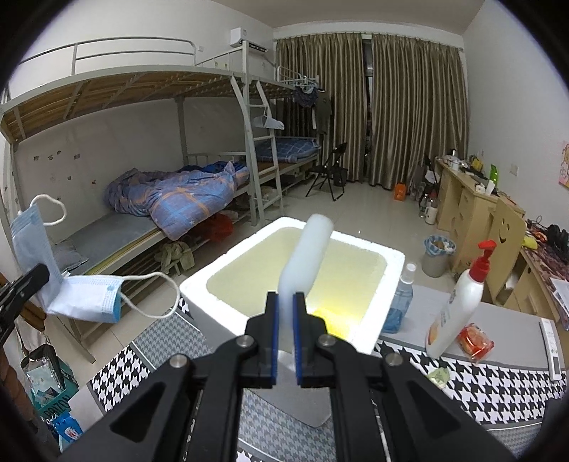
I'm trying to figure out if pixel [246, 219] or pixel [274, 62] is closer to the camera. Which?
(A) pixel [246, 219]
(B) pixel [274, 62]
A
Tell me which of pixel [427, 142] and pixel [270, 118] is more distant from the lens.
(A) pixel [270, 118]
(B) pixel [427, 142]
B
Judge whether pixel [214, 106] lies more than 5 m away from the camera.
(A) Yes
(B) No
B
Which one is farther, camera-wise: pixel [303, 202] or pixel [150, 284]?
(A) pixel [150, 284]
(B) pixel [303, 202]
B
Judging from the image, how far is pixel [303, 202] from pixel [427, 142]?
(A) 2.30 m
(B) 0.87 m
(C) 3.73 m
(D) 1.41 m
A
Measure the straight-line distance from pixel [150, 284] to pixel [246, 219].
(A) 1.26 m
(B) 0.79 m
A
